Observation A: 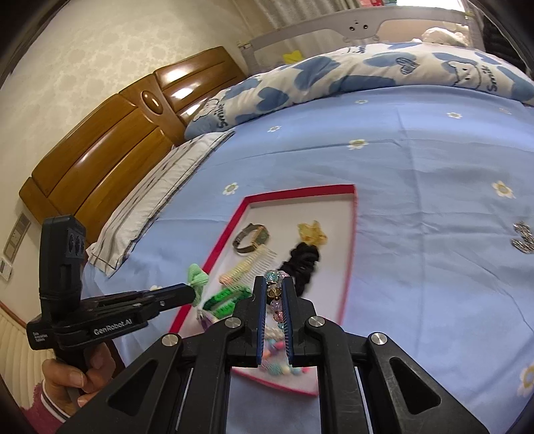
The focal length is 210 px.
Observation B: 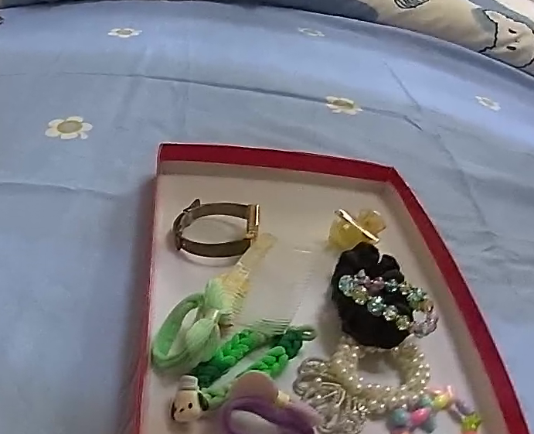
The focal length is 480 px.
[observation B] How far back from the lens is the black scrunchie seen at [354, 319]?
approximately 26.6 cm

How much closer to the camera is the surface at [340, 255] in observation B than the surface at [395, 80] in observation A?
17.4 cm

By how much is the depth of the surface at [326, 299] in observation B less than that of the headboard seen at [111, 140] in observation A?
41.2 cm

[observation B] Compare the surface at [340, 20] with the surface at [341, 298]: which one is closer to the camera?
the surface at [341, 298]

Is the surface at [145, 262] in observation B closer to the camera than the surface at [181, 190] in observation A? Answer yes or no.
yes

